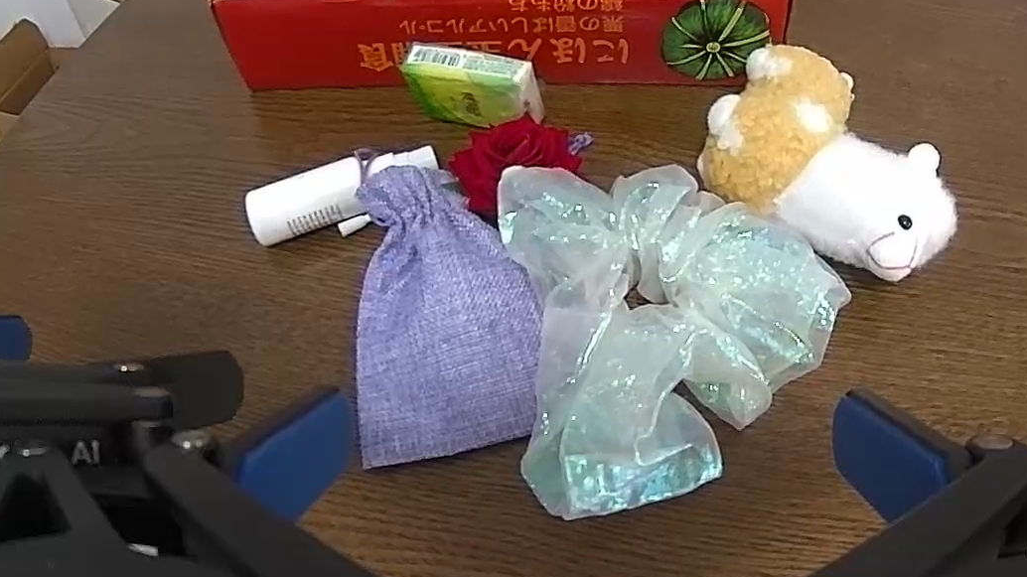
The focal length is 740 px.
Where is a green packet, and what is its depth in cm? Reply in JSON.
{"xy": [459, 83], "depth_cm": 35.8}
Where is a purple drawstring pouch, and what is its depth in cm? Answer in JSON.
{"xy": [448, 312], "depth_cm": 28.9}
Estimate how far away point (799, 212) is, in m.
0.309
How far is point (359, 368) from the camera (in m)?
0.296
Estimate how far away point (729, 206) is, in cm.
30.0
